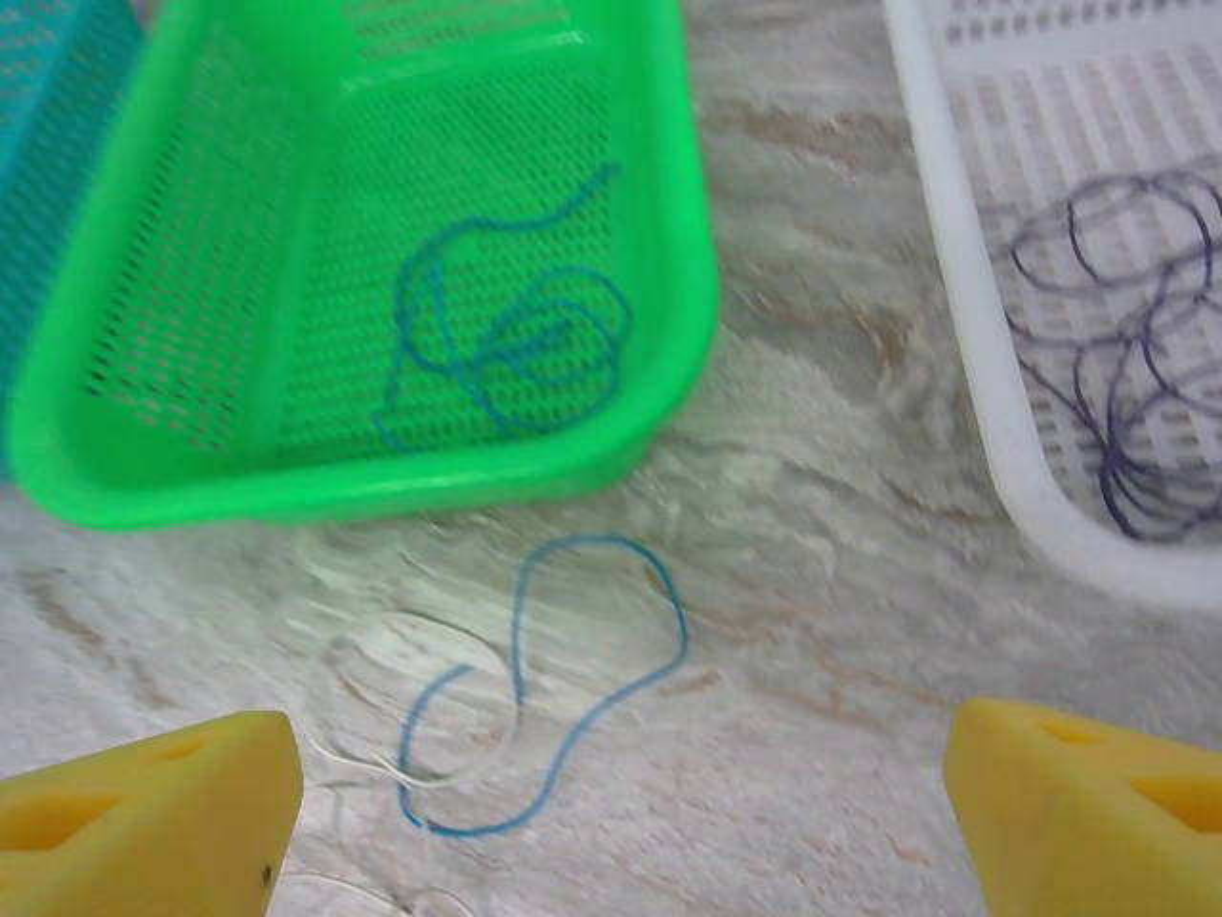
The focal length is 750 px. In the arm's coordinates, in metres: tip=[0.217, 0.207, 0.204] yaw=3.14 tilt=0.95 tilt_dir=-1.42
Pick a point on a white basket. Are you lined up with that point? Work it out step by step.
White basket: at (1033, 96)
Spot straight below the gripper: (740, 815)
Error right in the image ≈ 0.175 m
Error up in the image ≈ 0.314 m
Image right, in the arm's axes = (cos(yaw), sin(yaw)) = (cos(3.14), sin(3.14)) = (-1.000, 0.002)
Image up, in the arm's axes = (-sin(yaw), cos(yaw)) = (-0.002, -1.000)
Move = error right · image right + error up · image up = 0.175 · (-1.000, 0.002) + 0.314 · (-0.002, -1.000) = (-0.176, -0.314) m
Target = tip + move = (0.217, 0.207) + (-0.176, -0.314) = (0.041, -0.107) m
Distance to move = √((-0.176)² + (-0.314)²) = 0.360 m
Lined up (within 0.02 m)? 0.360 ≥ 0.02, so no
